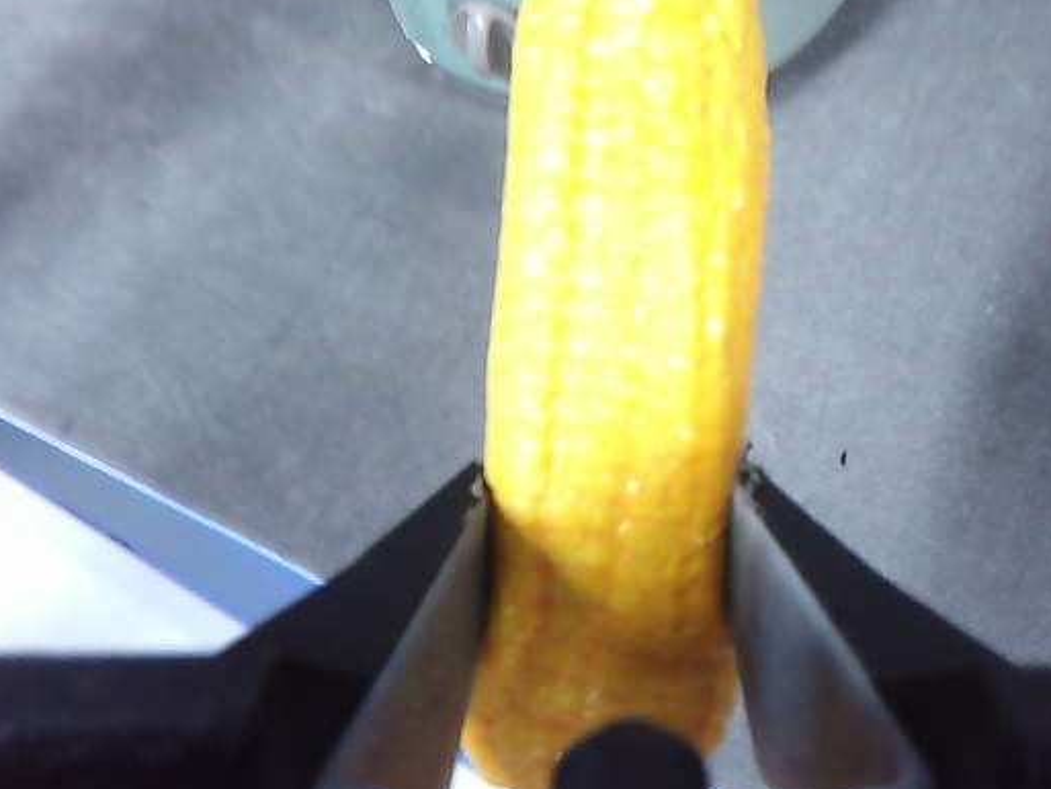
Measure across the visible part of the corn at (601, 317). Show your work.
Real size ≈ 3.4 cm
Opposite edges: (493, 310), (754, 328)
Size in pixels = √((754 − 493)² + (328 − 310)²) = 262 px
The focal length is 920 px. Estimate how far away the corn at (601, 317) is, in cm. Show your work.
Distance = focal length × real size / size in pixels = 920 × 3.4 / 262 = 11.9 cm
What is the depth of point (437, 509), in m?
0.113
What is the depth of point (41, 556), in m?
0.408
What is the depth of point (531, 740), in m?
0.116
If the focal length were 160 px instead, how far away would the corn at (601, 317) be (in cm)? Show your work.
Distance = focal length × real size / size in pixels = 160 × 3.4 / 262 = 2.1 cm
